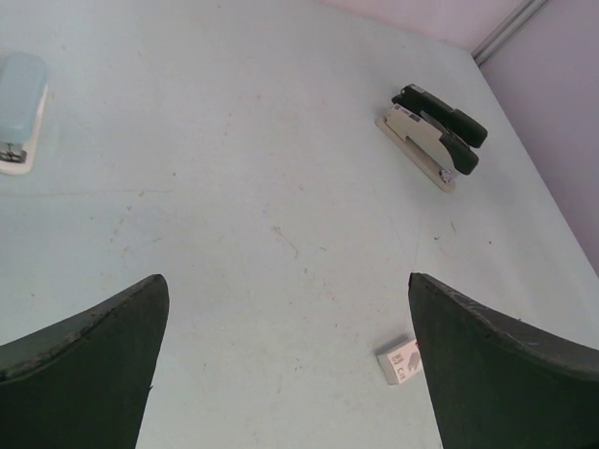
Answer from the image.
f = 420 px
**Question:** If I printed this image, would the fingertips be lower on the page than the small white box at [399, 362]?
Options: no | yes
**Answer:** no

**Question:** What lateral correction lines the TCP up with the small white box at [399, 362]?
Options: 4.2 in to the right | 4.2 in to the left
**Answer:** 4.2 in to the right

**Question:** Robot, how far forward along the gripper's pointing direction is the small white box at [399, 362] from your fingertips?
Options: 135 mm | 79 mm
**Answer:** 79 mm

